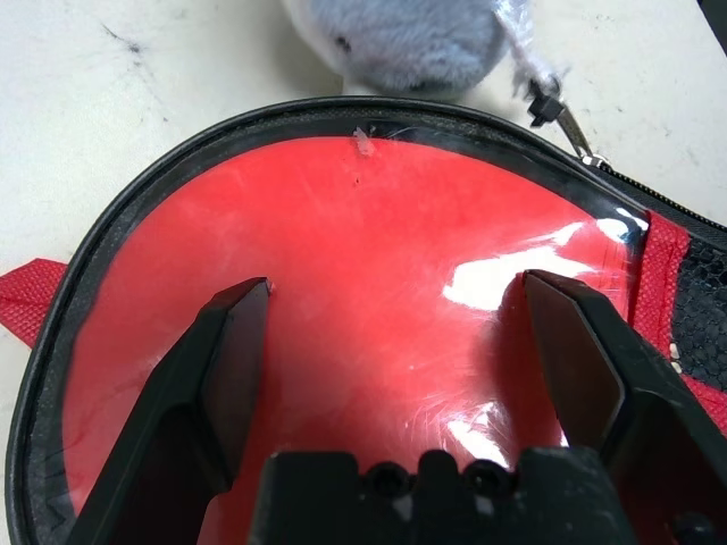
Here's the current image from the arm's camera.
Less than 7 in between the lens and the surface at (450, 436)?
yes

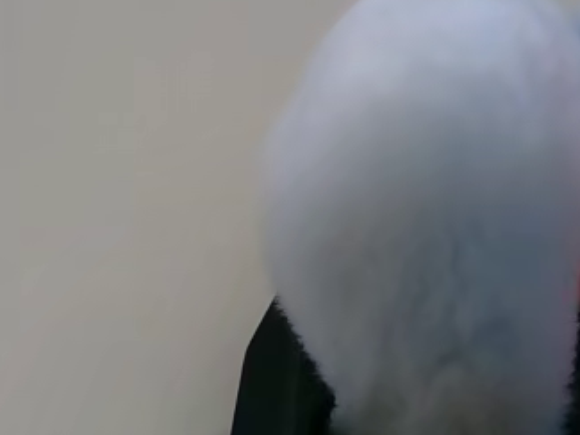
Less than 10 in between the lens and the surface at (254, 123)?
yes

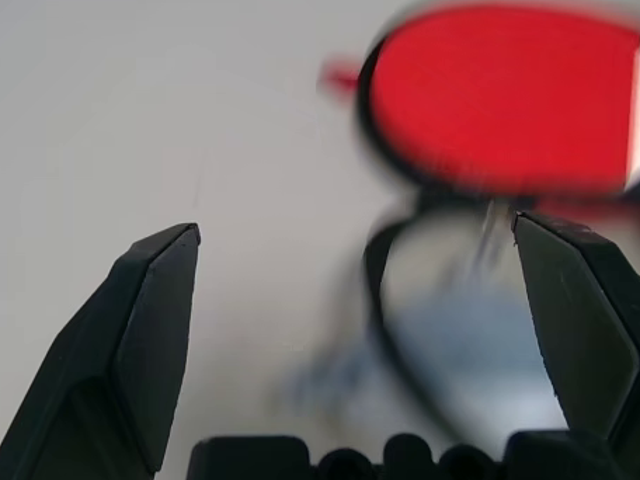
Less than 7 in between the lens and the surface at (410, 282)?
no

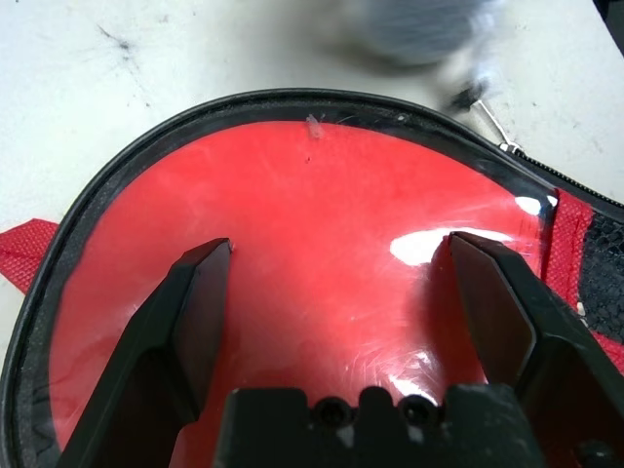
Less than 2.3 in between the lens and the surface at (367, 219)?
no

